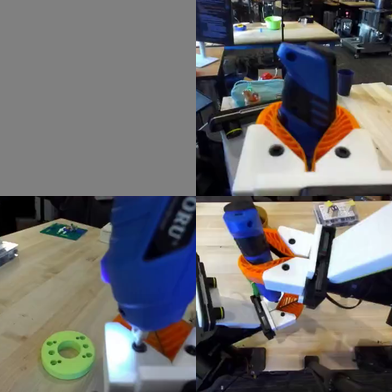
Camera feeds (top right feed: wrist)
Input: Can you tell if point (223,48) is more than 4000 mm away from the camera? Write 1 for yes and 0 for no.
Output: 0
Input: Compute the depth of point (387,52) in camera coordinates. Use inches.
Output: Looks like 171.0 in.
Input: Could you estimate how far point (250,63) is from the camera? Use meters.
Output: 3.009 m.
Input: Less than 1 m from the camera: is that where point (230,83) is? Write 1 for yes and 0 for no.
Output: 0
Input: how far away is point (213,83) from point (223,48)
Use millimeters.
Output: 392 mm
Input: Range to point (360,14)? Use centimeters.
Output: 491.0 cm or so.
